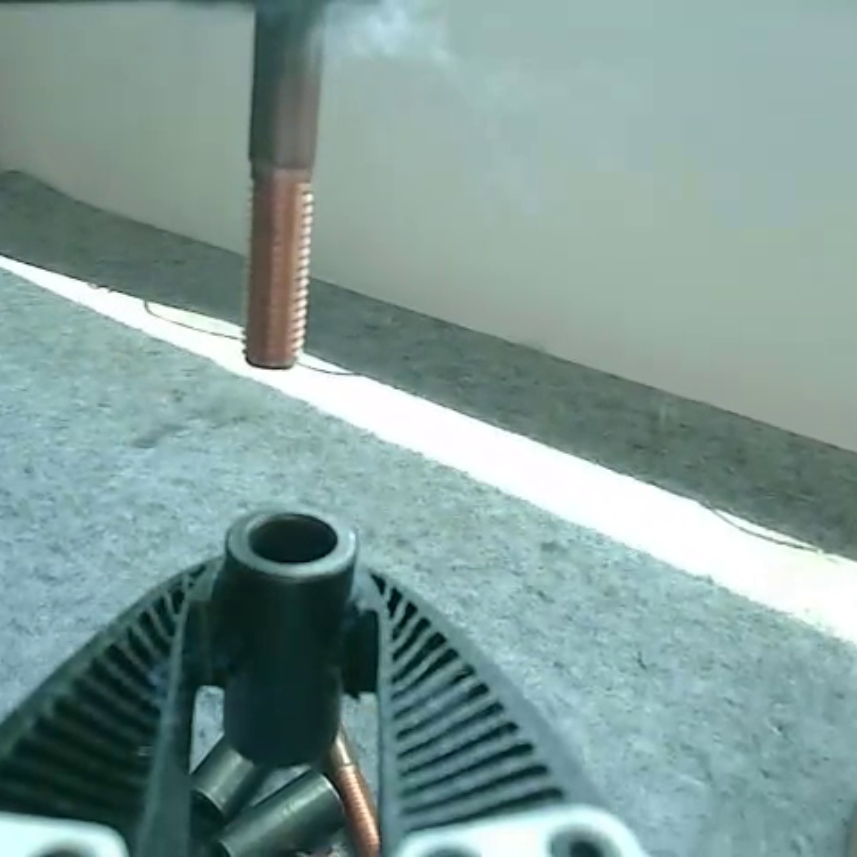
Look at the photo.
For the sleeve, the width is two centimetres.
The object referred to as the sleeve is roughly four centimetres long.
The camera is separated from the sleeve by eleven centimetres.
